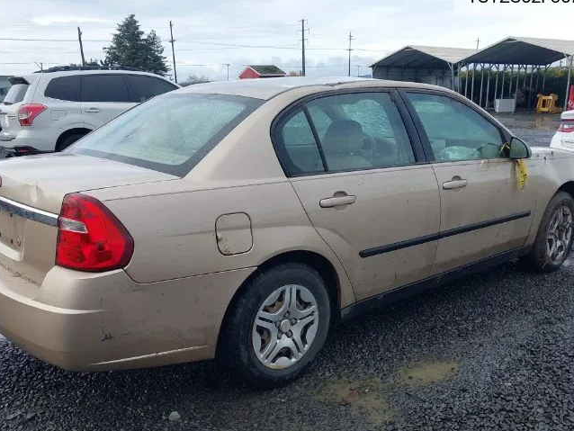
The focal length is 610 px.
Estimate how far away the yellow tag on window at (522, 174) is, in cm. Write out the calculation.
Edge pixels: (520, 159), (523, 188)
Real size ≈ 20.5 cm
Size in pixels = sqrt((523 - 520)^2 + (188 - 159)^2) = 29 px
Distance from the camera = focal length * real size / size in pixels = 610 * 20.5 / 29 = 431.2 cm
